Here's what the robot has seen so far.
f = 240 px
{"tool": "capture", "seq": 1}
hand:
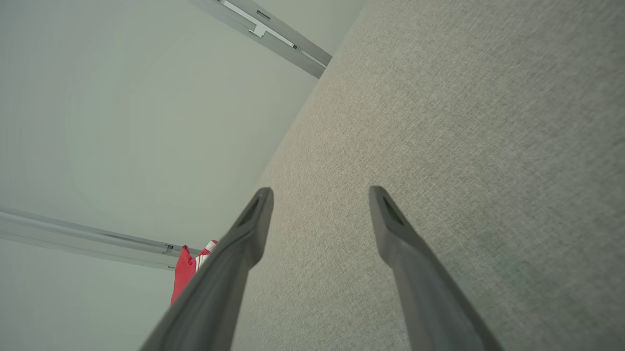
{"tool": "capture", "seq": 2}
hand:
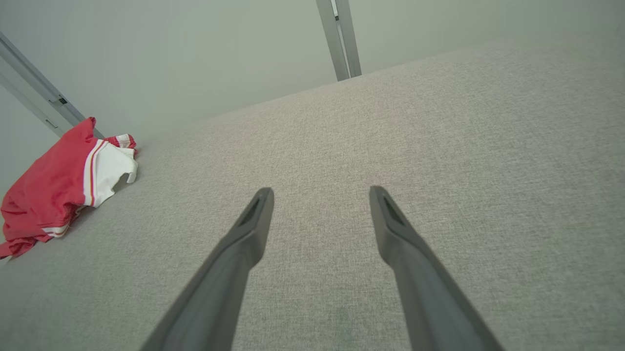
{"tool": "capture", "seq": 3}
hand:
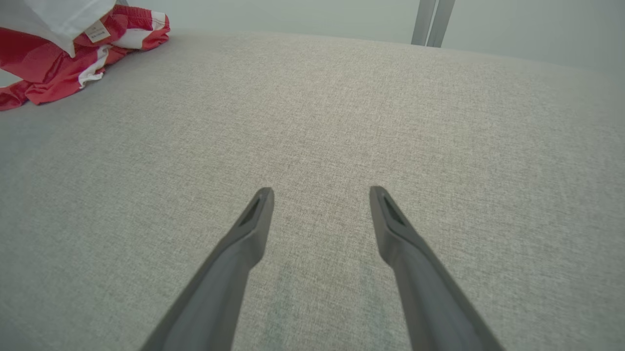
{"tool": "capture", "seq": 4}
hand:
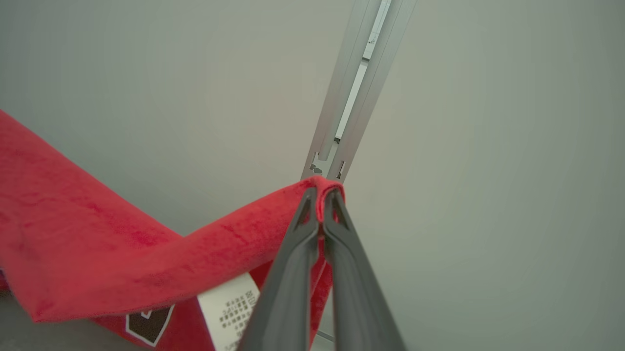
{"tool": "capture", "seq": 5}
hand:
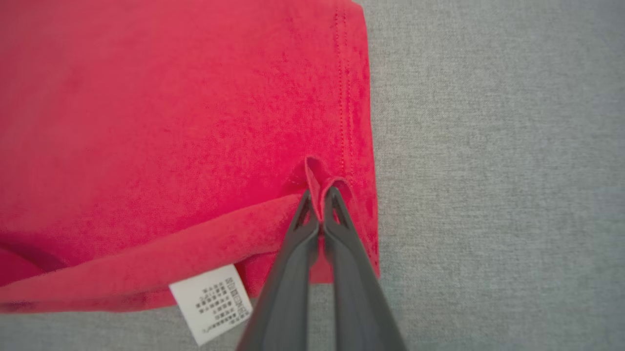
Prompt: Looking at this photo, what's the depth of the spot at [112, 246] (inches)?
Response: 5.2 inches.

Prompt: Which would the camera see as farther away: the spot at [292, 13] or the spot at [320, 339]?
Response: The spot at [292, 13].

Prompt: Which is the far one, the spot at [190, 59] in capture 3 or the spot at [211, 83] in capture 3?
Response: The spot at [190, 59] in capture 3.

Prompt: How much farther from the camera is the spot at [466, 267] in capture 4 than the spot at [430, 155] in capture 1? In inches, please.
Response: 11.7 inches.

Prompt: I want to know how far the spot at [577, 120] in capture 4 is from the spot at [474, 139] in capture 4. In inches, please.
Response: 5.6 inches.

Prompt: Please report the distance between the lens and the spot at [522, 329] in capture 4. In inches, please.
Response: 18.9 inches.

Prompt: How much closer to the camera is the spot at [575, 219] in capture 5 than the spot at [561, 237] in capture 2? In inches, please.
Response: 1.0 inches.

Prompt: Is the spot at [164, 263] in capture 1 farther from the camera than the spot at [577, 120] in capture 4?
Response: Yes.

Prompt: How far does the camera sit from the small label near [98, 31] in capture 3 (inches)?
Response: 12.3 inches.

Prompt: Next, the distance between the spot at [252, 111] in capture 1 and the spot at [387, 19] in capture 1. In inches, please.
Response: 22.7 inches.

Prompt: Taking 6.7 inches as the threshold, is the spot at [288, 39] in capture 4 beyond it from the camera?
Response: Yes.

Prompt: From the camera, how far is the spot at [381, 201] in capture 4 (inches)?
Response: 17.6 inches.

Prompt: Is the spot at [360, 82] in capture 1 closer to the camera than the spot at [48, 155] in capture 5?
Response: No.

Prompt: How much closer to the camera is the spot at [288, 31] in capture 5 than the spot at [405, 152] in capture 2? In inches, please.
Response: 3.5 inches.

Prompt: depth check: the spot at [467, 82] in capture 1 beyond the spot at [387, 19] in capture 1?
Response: No.

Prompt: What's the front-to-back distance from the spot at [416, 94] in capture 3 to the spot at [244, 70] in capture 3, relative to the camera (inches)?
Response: 2.2 inches.

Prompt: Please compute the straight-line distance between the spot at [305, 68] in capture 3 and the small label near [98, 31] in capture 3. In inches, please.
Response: 11.4 inches.

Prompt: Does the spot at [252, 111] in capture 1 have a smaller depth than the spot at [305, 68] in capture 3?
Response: No.

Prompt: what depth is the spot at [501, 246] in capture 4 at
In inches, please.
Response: 17.0 inches.

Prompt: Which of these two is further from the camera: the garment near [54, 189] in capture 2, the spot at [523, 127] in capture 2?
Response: The garment near [54, 189] in capture 2.

